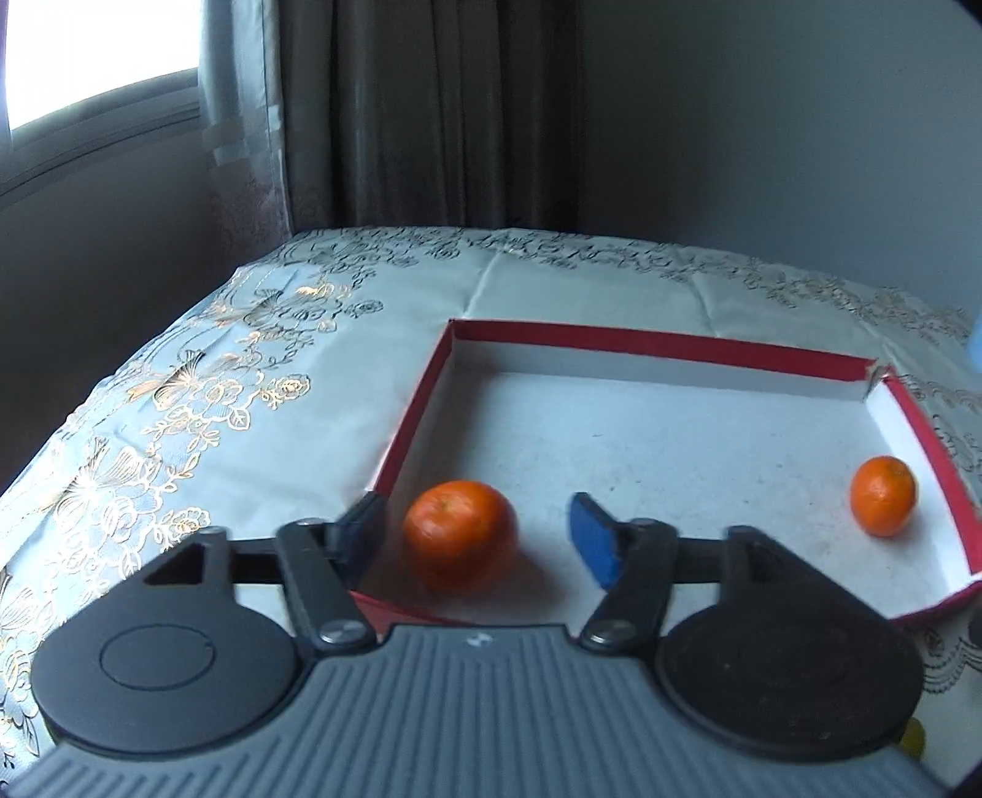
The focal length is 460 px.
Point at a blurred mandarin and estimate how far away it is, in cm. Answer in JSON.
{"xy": [460, 531], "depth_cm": 15.6}
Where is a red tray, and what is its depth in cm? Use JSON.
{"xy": [650, 342], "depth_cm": 26.7}
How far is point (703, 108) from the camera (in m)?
0.845
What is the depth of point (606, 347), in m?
0.273
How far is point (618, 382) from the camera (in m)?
0.276
